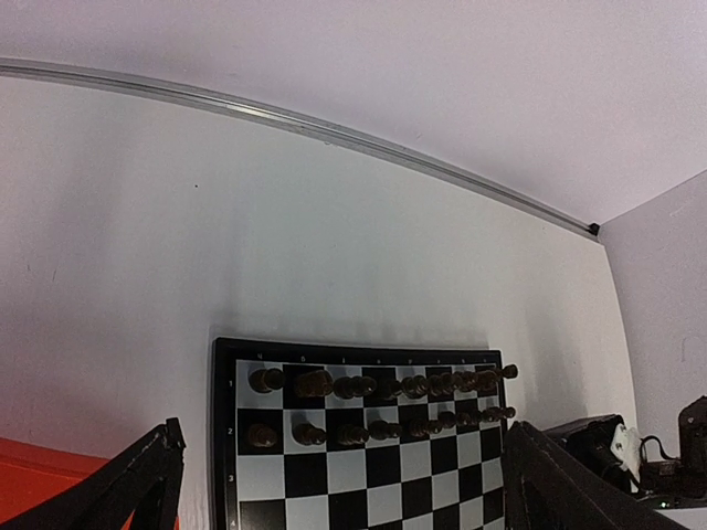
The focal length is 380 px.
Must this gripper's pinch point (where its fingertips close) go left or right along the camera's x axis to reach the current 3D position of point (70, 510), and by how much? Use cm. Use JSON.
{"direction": "left", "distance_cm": 5.2}

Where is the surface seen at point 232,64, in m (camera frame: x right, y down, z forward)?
(-0.107, -0.188, 0.321)

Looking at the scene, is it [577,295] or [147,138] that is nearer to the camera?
[147,138]

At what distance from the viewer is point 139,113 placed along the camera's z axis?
0.282 m

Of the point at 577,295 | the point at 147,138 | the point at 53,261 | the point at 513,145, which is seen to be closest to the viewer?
the point at 53,261

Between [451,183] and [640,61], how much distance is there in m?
0.287

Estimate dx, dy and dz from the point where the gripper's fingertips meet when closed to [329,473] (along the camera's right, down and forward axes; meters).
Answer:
(-0.009, 0.098, 0.143)

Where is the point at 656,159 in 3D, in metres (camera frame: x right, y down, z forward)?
(0.523, -0.165, 0.459)

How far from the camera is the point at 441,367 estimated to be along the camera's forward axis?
1.035 feet

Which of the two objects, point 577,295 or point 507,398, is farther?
point 577,295

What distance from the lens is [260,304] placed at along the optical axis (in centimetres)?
27.6

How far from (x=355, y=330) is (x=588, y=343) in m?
0.420

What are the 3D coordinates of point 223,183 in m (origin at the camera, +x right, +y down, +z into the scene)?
(-0.099, -0.062, 0.299)

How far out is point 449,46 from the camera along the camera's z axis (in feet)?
1.021

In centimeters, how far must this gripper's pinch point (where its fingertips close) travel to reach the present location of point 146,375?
18.1

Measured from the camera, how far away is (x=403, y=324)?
1.090ft

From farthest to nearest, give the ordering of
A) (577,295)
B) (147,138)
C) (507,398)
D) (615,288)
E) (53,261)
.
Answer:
(615,288), (577,295), (507,398), (147,138), (53,261)

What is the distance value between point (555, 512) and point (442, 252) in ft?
1.113

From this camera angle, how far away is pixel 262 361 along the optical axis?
0.246 m

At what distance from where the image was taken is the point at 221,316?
0.849ft

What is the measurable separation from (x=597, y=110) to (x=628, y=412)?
0.516m

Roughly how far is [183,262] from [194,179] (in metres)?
0.073

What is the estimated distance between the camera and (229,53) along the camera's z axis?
1.010 ft

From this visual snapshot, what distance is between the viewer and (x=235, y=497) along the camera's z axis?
0.201m

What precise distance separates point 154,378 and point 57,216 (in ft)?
0.454

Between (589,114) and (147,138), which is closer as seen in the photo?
(147,138)

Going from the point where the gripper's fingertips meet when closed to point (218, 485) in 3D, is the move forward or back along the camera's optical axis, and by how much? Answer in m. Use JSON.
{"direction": "forward", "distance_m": 0.107}
